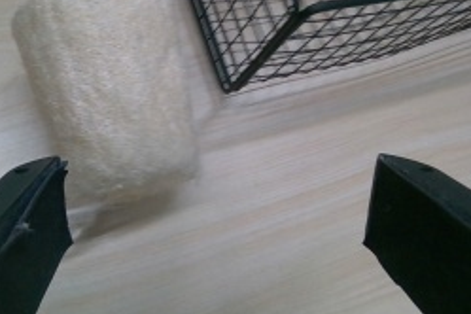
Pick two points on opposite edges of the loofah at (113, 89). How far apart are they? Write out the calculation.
True span ≈ 5.2 cm
Edges: (42, 102), (182, 78)
Apparent span = sqrt((182 - 42)^2 + (102 - 78)^2) = 142 px
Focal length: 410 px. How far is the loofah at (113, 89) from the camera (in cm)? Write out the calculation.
Distance from the camera = focal length * true span / apparent span = 410 * 5.2 / 142 = 15.0 cm
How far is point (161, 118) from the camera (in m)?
0.145
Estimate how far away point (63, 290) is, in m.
0.176
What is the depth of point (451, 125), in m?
0.256
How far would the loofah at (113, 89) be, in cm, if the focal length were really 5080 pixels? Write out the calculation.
Distance from the camera = focal length * true span / apparent span = 5080 * 5.2 / 142 = 186.0 cm
